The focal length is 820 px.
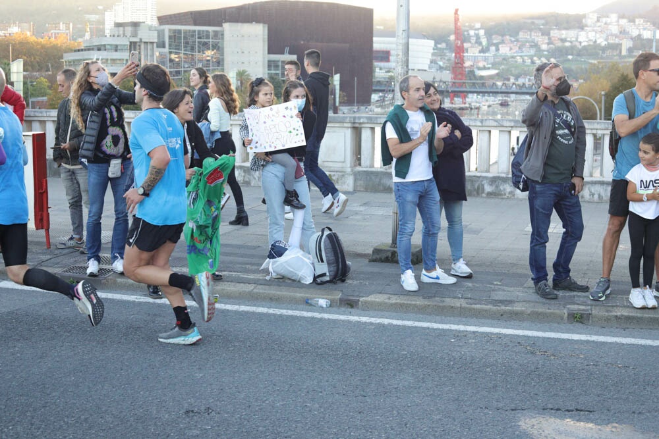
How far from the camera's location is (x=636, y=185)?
6.34 m

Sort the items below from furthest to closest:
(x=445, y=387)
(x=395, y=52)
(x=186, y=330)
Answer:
(x=395, y=52), (x=186, y=330), (x=445, y=387)

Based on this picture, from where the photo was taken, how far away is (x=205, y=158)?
6.93 meters

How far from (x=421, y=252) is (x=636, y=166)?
98.3 inches

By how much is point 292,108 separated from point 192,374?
11.6ft

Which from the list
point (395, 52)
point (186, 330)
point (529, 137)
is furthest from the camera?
point (395, 52)

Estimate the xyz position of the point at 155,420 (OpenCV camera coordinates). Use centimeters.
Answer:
(-91, 106, 428)

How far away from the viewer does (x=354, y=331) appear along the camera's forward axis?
19.7 ft

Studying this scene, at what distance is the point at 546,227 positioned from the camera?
6.85 meters

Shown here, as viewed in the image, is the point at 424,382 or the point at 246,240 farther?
the point at 246,240

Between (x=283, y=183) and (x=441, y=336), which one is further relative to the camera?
(x=283, y=183)

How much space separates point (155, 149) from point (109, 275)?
8.34ft

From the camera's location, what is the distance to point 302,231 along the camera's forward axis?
8133 millimetres

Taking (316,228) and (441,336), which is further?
(316,228)

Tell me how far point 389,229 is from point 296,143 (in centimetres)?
270

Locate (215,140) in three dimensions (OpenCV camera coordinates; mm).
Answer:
(-1457, -1008, 10406)

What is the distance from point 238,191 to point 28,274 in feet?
16.8

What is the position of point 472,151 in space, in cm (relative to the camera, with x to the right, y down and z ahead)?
(232, -110, 1326)

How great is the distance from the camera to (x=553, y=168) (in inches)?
264

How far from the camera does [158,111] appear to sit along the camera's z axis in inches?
221

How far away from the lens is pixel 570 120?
22.0 feet

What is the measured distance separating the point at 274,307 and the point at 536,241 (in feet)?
7.45

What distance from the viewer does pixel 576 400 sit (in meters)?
4.59
